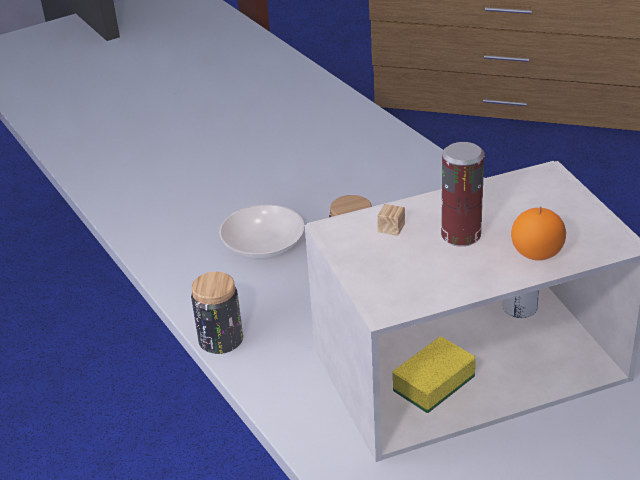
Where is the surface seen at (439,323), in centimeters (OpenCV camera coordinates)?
(18.2, 12.7, 161.6)

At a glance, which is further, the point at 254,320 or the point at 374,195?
the point at 374,195

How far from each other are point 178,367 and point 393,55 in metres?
1.29

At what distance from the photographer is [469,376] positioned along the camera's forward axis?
1.50 meters

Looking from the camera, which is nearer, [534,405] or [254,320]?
[534,405]

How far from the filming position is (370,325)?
4.216 ft

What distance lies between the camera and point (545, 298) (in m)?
1.65

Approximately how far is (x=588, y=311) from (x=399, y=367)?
0.30 m

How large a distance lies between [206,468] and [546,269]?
3.612 feet

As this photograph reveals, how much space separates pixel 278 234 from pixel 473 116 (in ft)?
5.39

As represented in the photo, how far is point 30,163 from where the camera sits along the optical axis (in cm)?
325.6

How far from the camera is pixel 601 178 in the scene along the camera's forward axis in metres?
3.01

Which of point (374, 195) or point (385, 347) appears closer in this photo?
point (385, 347)

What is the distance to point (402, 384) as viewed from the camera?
1.48 meters

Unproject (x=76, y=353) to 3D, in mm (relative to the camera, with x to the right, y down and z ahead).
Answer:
(-581, 271, 2532)

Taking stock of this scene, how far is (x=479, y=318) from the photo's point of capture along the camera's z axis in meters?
1.62

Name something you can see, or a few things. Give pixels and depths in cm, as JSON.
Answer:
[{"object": "cube", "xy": [391, 219], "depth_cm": 141.8}, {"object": "bowl", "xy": [261, 230], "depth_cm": 184.9}]

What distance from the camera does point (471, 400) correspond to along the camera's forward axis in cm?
148.0
